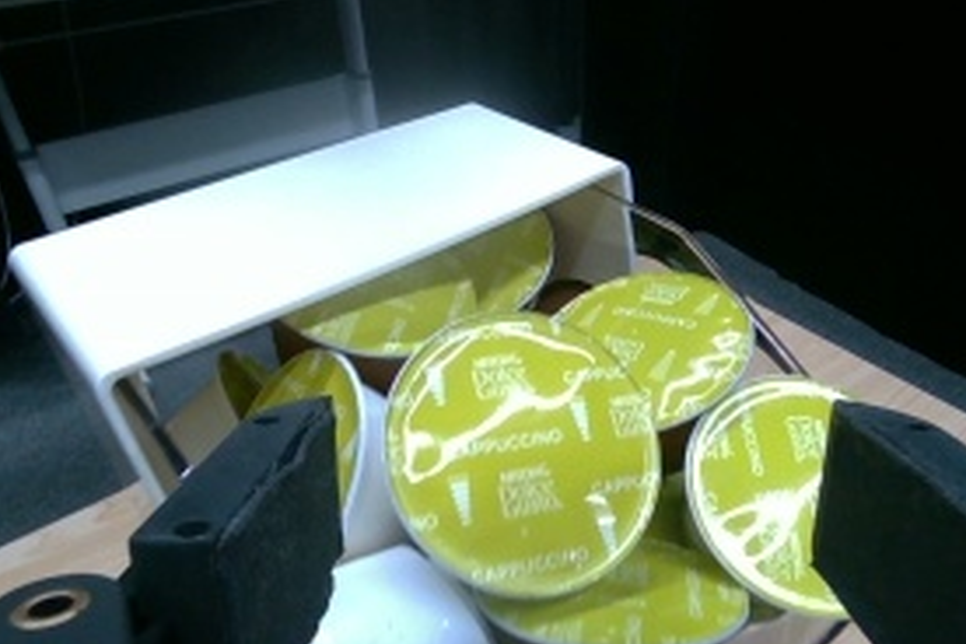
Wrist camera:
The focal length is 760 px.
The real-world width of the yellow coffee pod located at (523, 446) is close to fifty-two millimetres.
